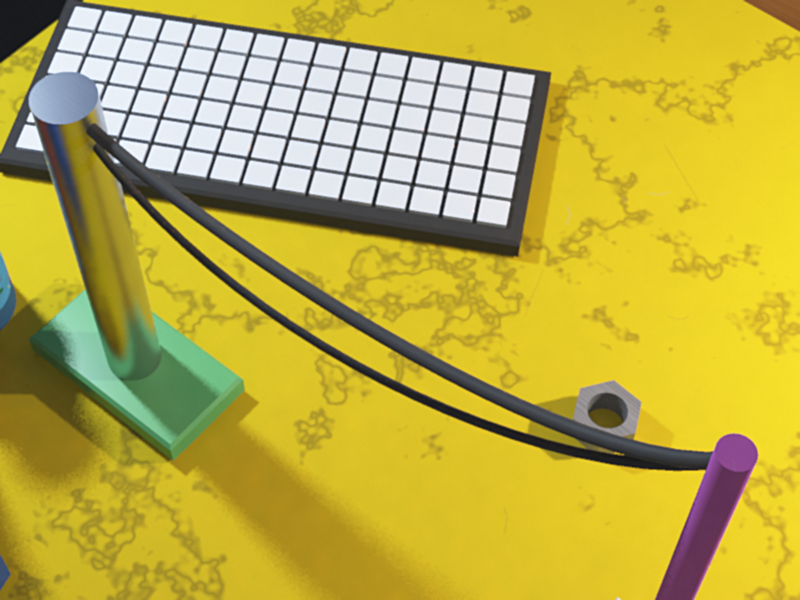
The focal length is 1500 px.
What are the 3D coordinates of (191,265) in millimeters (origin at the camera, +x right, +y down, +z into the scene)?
(-115, -19, 830)

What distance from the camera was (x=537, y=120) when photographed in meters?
0.871

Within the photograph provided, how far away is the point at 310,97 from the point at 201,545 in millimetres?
279

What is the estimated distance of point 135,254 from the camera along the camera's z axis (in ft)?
2.295

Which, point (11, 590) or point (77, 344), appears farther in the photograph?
point (77, 344)

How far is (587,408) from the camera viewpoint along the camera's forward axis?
30.38 inches

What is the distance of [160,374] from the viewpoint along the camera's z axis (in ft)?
2.541

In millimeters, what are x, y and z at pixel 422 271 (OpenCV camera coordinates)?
(12, -16, 829)

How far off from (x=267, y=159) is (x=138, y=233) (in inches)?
3.29

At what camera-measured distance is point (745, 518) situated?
74.9 centimetres

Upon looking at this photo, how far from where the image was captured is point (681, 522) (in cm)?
74.8

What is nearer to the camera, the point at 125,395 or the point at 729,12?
the point at 125,395

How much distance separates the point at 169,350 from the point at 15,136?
17.6 centimetres

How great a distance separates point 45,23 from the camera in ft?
7.052

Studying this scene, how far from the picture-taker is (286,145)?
85.9 centimetres

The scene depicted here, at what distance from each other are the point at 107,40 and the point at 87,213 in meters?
0.277

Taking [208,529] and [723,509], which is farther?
[208,529]
